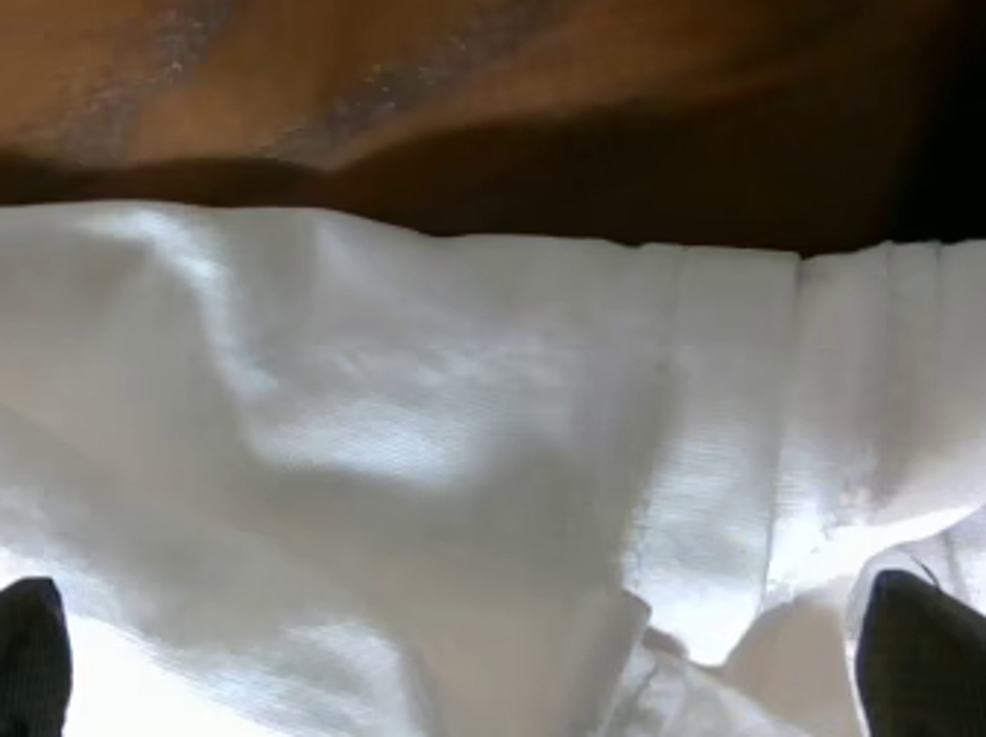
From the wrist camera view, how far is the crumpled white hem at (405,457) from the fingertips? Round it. I'd put it at 4 cm.
